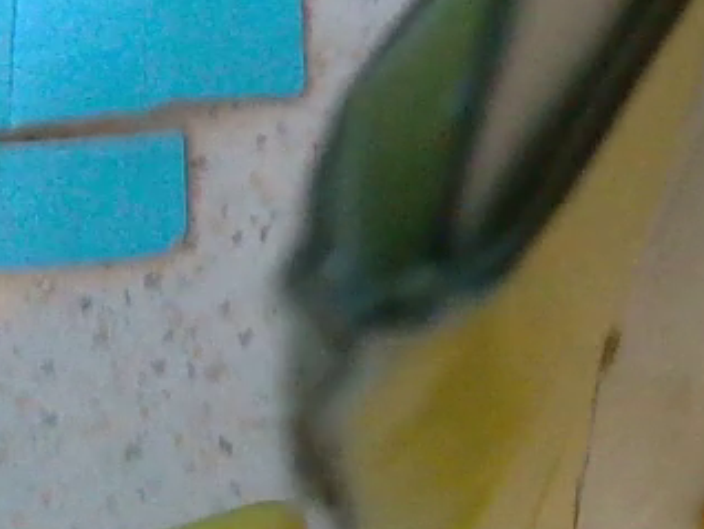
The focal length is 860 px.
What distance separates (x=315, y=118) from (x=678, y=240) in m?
0.07

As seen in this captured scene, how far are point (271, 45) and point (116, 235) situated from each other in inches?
1.82

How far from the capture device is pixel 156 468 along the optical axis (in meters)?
0.16

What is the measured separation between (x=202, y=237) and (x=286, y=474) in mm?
47

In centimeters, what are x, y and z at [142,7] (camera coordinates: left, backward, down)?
(4.0, -17.3, -5.0)

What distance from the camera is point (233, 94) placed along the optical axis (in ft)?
0.55

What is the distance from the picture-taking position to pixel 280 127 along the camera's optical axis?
168mm

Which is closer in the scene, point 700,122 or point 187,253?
point 700,122

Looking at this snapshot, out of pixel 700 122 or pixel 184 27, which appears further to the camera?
pixel 184 27

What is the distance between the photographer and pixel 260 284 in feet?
0.53

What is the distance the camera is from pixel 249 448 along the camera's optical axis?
0.15 metres

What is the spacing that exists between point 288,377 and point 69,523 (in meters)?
0.05

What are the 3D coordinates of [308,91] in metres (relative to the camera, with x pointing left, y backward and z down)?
(0.008, -0.169, -0.033)

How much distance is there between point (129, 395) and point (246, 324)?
0.03 metres

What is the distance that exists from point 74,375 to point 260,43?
7.1 centimetres

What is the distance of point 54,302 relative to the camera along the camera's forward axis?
0.17 meters

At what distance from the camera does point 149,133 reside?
0.567ft

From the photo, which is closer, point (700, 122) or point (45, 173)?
point (700, 122)

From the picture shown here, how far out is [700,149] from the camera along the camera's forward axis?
0.14m

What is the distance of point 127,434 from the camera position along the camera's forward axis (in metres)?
0.16

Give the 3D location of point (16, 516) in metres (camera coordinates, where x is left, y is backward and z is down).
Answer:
(0.058, -0.164, 0.045)
